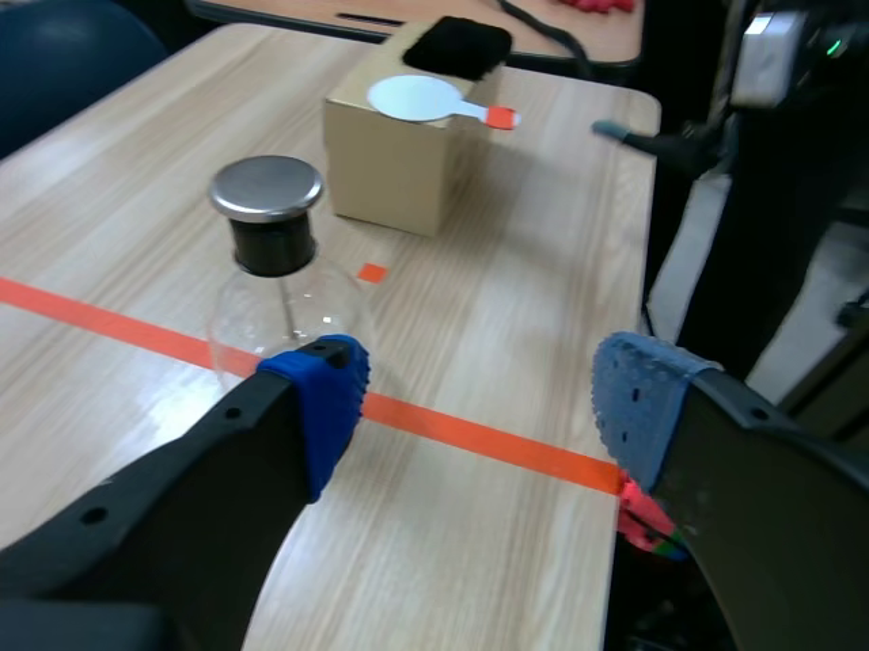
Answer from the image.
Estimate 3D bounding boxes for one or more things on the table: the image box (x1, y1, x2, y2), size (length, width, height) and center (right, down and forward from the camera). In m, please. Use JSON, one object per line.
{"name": "glass jar", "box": [208, 156, 375, 388], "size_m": [0.084, 0.046, 0.153], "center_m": [-0.079, -0.006, 0.286]}

